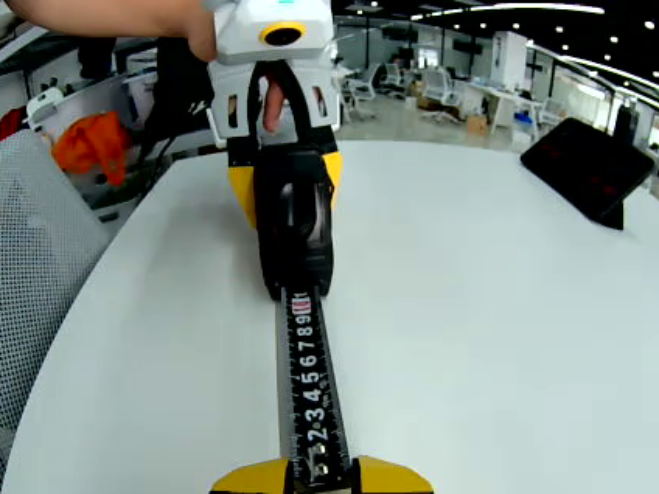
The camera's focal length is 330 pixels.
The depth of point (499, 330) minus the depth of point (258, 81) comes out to -1.9 inches.
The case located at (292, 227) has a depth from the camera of 7.4 inches.
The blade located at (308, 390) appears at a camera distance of 5.4 inches.
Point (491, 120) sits 150.0 inches from the camera.
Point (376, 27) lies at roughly 180.1 inches from the camera.
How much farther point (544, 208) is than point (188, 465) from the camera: 9.0 inches.
